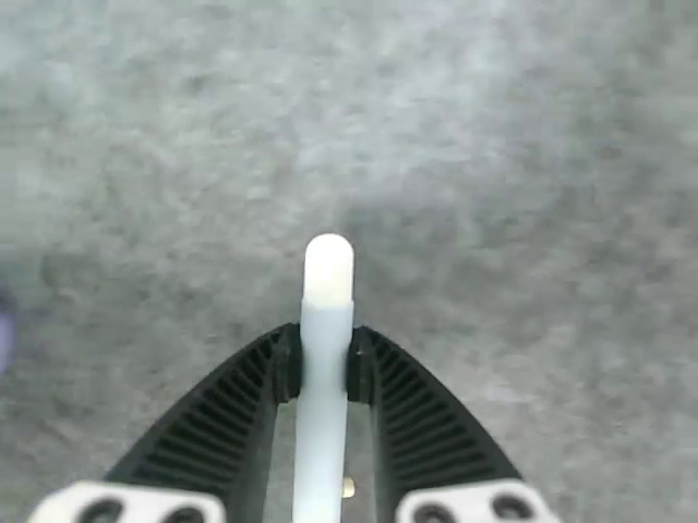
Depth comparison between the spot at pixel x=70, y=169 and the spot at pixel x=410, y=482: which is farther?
spot at pixel x=70, y=169
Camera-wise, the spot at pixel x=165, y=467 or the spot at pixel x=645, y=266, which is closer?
spot at pixel x=165, y=467
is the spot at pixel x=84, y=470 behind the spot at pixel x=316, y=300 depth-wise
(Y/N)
Y
